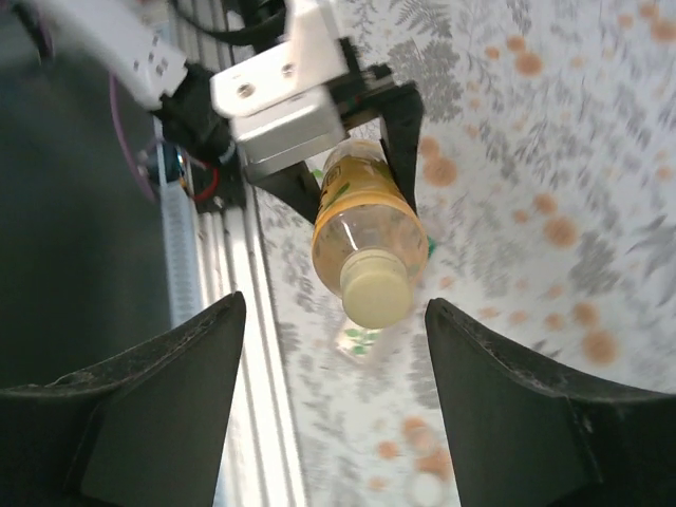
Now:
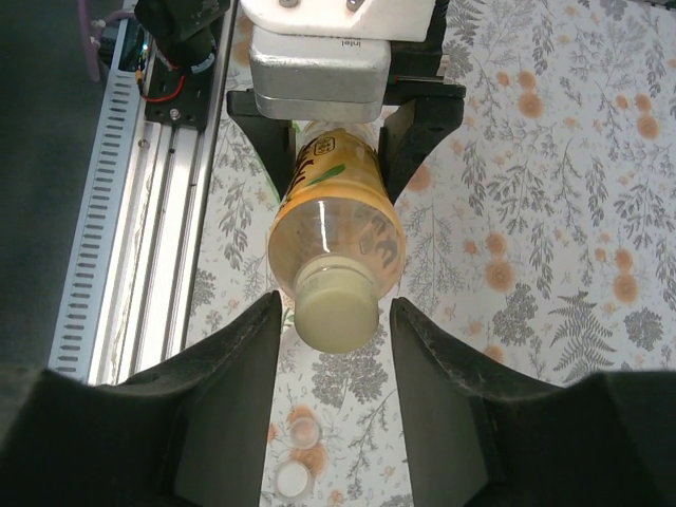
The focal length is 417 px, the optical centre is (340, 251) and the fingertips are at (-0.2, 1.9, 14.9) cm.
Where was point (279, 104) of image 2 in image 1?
[270, 161]
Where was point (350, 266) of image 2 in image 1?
[373, 255]
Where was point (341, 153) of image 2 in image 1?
[346, 175]
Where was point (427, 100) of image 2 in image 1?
[390, 105]
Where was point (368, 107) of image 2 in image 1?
[331, 134]
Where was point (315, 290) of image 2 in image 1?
[350, 282]
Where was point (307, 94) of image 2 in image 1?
[284, 146]
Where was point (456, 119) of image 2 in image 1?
[419, 108]
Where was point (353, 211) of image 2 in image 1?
[366, 214]
